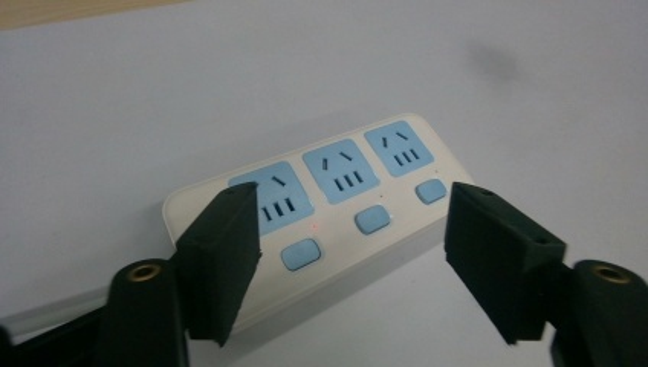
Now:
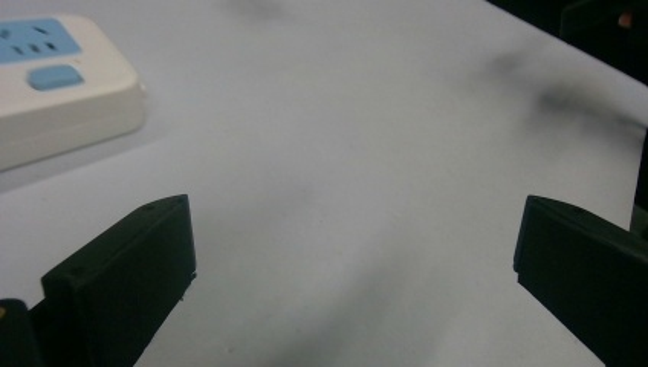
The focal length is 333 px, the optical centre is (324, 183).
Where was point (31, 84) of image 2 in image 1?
[421, 200]
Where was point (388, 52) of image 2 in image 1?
[622, 120]
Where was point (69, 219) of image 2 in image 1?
[431, 301]
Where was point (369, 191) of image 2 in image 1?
hidden
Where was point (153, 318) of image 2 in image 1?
on the gripper
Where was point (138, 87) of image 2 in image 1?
hidden
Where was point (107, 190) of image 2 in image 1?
[446, 276]
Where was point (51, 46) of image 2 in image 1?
[414, 154]
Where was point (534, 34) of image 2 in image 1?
out of view
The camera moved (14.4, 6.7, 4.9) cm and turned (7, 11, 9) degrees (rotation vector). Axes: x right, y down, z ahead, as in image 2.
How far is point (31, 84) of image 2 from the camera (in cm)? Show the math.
Match in image 1: (421, 200)
Lens distortion: small
Without the rotation = (421, 200) rotated by (-7, -11, -9) degrees = (360, 230)
Disparity in x = 360 - 31 = 329 px
Pixels from centre = 360 - 324 = 36 px
Depth = (focal length * move right - pixels from centre * move ahead) / disparity = (333 * 14.4 - 36 * 4.9) / 329 = (4795.2 - 176.4) / 329 = 4618.8 / 329 = 14.0 cm
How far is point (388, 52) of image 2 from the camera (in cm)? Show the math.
Match in image 1: (622, 120)
Lens distortion: small
Without the rotation = (622, 120) rotated by (-7, -11, -9) degrees = (510, 132)
Disparity in x = 510 - 388 = 122 px
Pixels from centre = 510 - 324 = 186 px
Depth = (focal length * move right - pixels from centre * move ahead) / disparity = (333 * 14.4 - 186 * 4.9) / 122 = (4795.2 - 911.4) / 122 = 3883.8 / 122 = 31.8 cm
